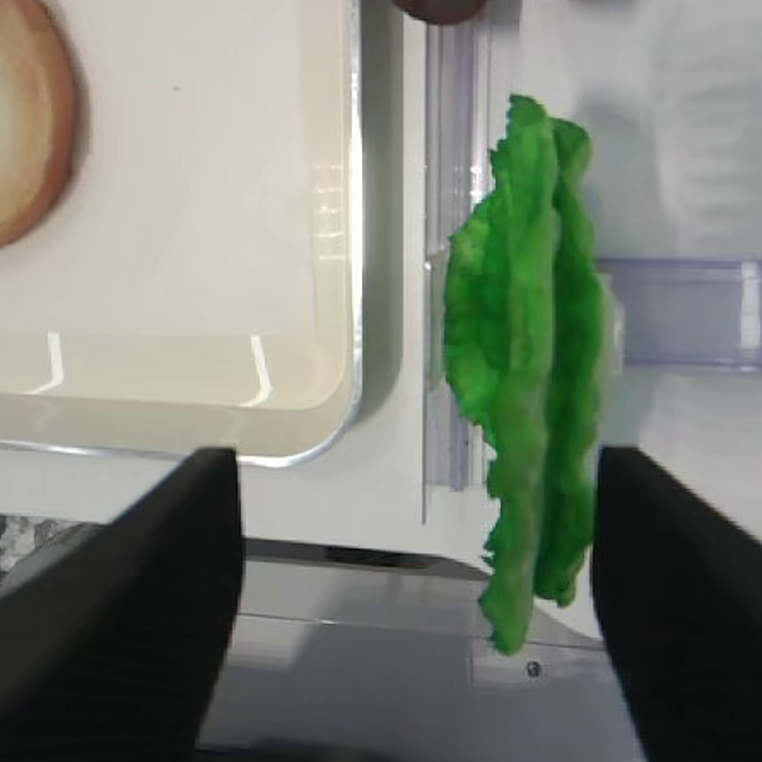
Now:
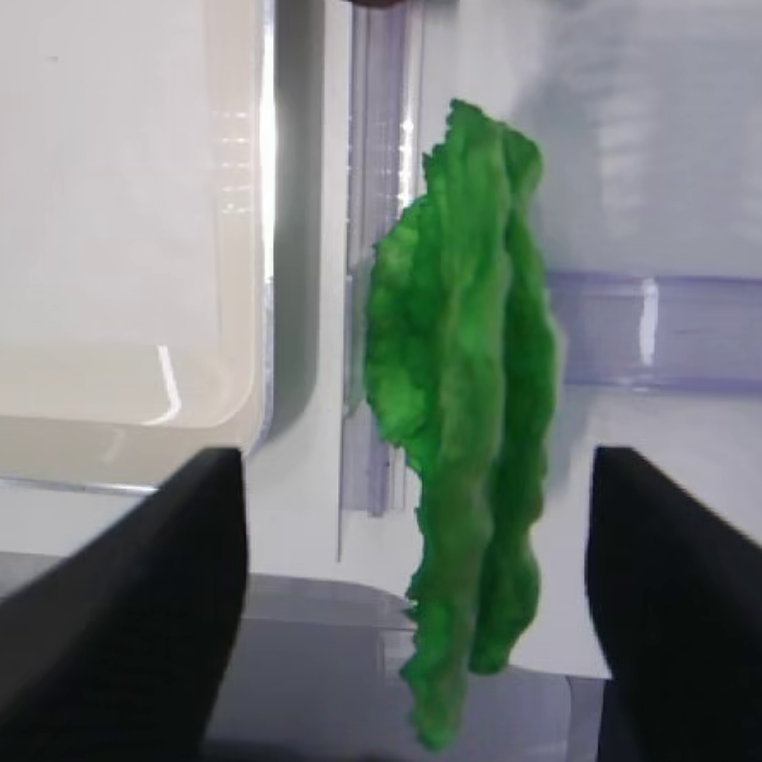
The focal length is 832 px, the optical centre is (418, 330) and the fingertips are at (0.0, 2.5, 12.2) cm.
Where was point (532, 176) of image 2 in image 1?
[581, 156]
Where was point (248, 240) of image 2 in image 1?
[339, 235]
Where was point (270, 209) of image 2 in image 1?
[358, 206]
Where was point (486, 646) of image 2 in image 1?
[551, 568]
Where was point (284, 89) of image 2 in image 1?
[368, 105]
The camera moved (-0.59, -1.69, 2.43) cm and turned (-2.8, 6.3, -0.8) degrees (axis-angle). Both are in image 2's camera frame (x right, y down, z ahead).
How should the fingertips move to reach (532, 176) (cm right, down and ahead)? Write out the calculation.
Match in image 1: (581, 156)
Lens distortion: small
Corrected for the turn = (581, 156) rotated by (2.8, -6.3, 0.8) degrees = (492, 118)
Disparity in y = 118 - 176 = -58 px
Pixels from centre = 118 - 330 = -212 px
Depth = (focal length × move down - pixels from centre × move ahead) / disparity = (832 × (-1.69) - (-212) × 2.43) / (-58) = (-1406.08 - (-515.16)) / (-58) = -890.92 / (-58) = 15.4 cm
Right of the camera = (x - centre x) × depth / focal length = (532 - 418) × 15.4 / 832 = 2.1 cm
Down from the camera = (y - centre y) × depth / focal length = (176 - 330) × 15.4 / 832 = -2.9 cm
Offset = (right, down, depth) - fingertips = (2.1, -2.9, 15.4) - (0.0, 2.5, 12.2) = (2.1, -5.4, 3.2) cm
Would closing now pinch that exact spot? no
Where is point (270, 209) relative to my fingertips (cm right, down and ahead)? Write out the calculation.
Match in image 1: (358, 206)
Lens distortion: small
Corrected for the turn = (358, 206) rotated by (2.8, -6.3, 0.8) degrees = (266, 161)
Disparity in y = 161 - 209 = -48 px
Pixels from centre = 161 - 330 = -169 px
Depth = (focal length × move down - pixels from centre × move ahead) / disparity = (832 × (-1.69) - (-169) × 2.43) / (-48) = (-1406.08 - (-410.67)) / (-48) = -995.41 / (-48) = 20.7 cm
Right of the camera = (x - centre x) × depth / focal length = (270 - 418) × 20.7 / 832 = -3.7 cm
Down from the camera = (y - centre y) × depth / focal length = (209 - 330) × 20.7 / 832 = -3.0 cm
Offset = (right, down, depth) - fingertips = (-3.7, -3.0, 20.7) - (0.0, 2.5, 12.2) = (-3.7, -5.5, 8.5) cm
Would closing now pinch that exact spot? no
